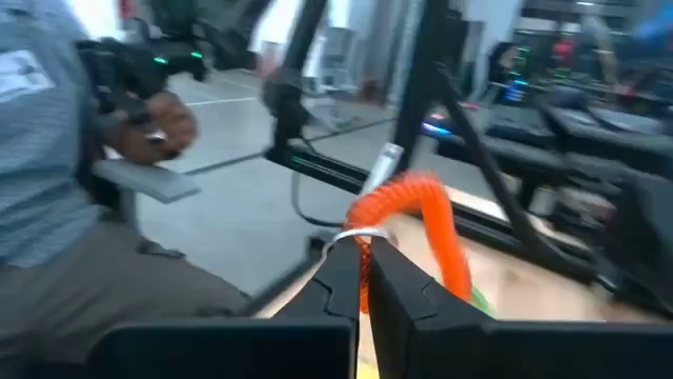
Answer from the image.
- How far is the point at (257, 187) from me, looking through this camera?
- About 245 cm.
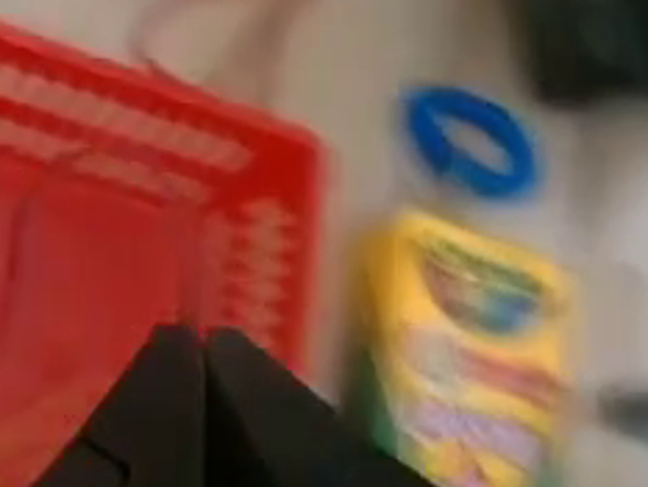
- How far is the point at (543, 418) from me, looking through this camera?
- About 32 cm.
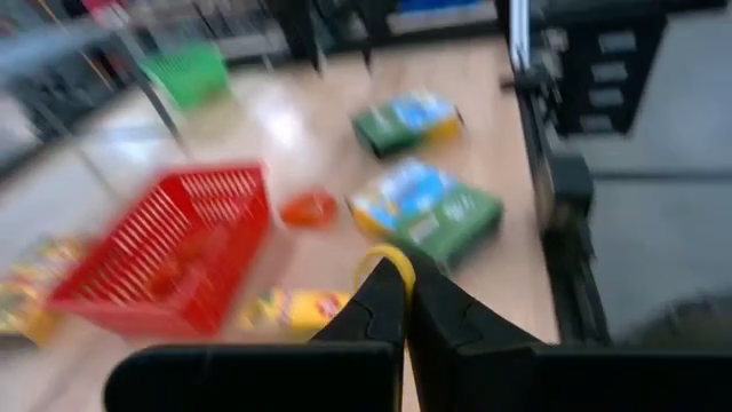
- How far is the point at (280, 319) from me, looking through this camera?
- About 23 cm.
